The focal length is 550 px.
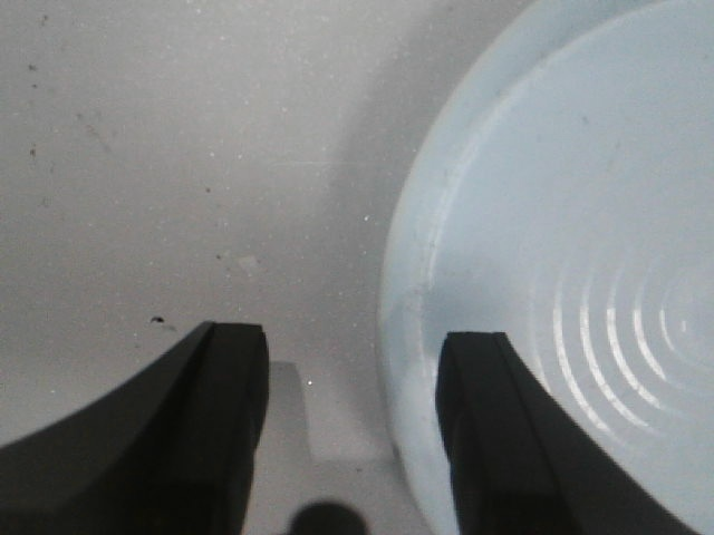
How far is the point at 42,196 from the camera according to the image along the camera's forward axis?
14.0cm

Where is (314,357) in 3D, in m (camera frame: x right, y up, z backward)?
(-0.012, -0.030, -0.145)

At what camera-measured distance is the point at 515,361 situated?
0.340ft

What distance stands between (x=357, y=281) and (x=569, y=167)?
62 millimetres

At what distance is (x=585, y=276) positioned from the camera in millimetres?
143

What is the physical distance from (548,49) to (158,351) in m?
0.126

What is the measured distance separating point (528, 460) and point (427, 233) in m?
0.073

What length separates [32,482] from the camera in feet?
0.206

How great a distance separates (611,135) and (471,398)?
85mm

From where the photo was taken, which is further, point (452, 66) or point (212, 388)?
point (452, 66)

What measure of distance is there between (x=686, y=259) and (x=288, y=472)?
4.68 inches

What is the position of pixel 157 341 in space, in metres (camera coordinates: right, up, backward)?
(-0.052, -0.026, -0.144)

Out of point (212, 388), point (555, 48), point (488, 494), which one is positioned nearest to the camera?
point (488, 494)

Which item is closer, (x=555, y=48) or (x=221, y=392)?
(x=221, y=392)

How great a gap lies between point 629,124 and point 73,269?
0.147 m

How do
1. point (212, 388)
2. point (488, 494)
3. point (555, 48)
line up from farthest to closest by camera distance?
point (555, 48) > point (212, 388) > point (488, 494)

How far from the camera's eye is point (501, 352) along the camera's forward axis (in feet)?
0.350

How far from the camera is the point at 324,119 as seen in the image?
139mm

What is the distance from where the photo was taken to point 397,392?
14.6 cm

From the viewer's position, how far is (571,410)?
0.147 metres

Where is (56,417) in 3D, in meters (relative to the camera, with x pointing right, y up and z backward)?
(-0.079, -0.046, -0.145)

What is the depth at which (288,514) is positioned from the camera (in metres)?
0.148
